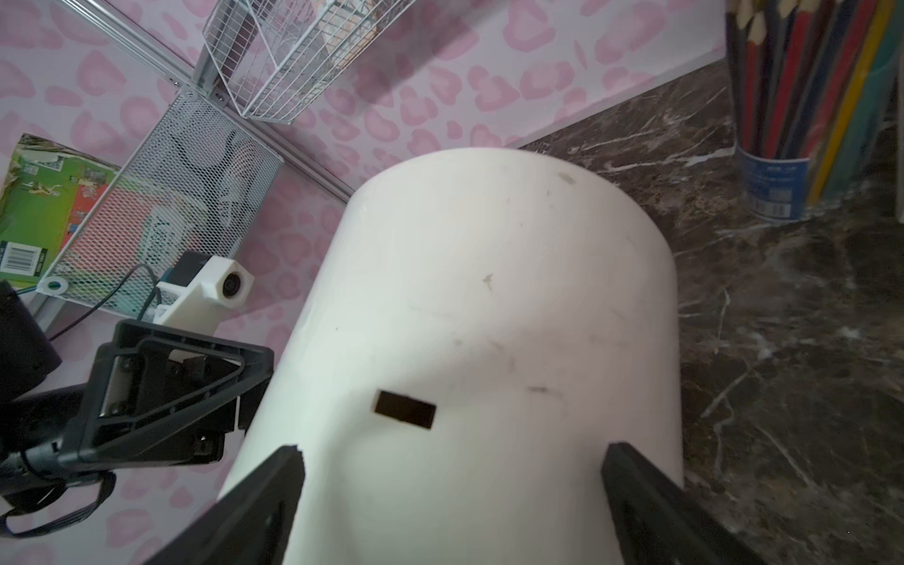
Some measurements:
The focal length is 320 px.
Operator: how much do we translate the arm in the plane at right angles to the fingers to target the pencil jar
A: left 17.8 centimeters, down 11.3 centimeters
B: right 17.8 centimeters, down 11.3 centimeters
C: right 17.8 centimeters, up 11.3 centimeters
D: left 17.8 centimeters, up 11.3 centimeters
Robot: C
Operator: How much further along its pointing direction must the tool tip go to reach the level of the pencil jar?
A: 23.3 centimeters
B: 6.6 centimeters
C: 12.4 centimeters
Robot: C
